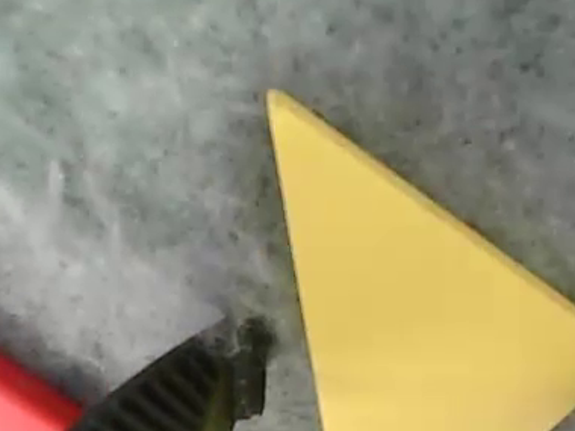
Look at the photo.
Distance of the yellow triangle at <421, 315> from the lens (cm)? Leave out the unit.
10.4
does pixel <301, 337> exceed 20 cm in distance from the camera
no
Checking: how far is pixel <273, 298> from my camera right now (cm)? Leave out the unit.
11.0
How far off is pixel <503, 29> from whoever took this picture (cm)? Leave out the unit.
9.1
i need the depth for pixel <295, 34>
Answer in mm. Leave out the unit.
93
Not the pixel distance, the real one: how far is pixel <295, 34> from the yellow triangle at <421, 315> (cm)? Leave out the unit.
4.6
